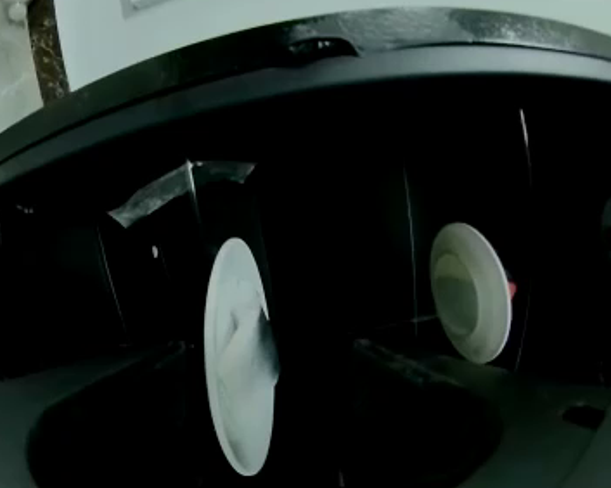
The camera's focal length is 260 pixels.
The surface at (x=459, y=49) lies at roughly 8.9 centimeters from the camera.
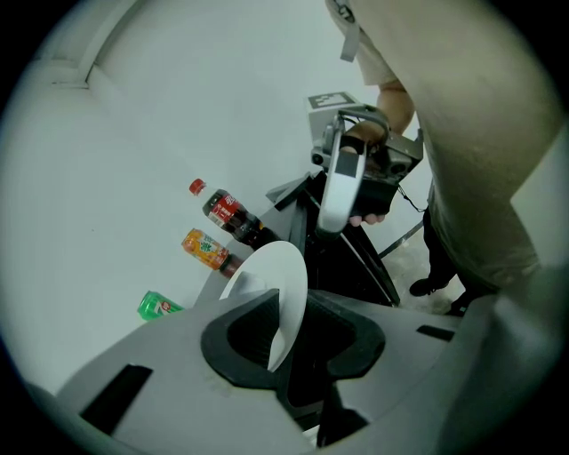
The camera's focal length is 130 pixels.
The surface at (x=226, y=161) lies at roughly 55.9 centimeters from the camera.
